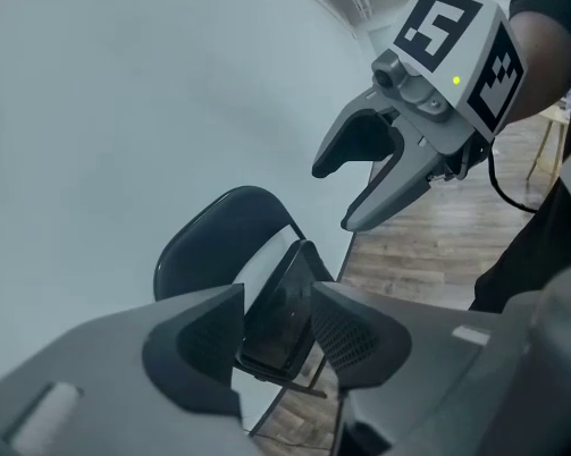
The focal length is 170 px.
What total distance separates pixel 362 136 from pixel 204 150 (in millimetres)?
380

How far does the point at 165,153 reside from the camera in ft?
1.020

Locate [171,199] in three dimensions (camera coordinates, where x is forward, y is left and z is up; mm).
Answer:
(339, 257, 59)

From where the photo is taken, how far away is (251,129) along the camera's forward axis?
48.4cm

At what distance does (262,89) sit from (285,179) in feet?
1.167

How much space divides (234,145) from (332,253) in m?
0.797

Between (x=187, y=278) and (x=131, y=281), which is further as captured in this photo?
(x=187, y=278)

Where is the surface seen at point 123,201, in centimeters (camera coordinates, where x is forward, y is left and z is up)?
(25.9, 32.2, 4.2)

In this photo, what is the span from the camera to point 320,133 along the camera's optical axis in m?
0.830

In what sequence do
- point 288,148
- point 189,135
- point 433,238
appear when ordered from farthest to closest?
point 433,238, point 288,148, point 189,135

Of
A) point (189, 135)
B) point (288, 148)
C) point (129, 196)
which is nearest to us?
point (129, 196)

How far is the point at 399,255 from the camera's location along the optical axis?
3.473ft

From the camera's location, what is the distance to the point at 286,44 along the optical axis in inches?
22.16

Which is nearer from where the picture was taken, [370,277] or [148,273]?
[148,273]

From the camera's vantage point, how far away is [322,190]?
0.868 metres

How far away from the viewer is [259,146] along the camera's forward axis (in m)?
0.518

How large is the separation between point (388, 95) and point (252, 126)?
485 millimetres

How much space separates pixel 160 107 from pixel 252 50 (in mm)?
446

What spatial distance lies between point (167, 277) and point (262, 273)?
30.8 centimetres

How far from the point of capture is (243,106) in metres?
0.447

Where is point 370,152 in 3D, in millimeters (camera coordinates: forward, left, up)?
(182, -104, 88)

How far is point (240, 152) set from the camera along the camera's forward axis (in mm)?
466

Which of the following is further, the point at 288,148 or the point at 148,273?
the point at 288,148
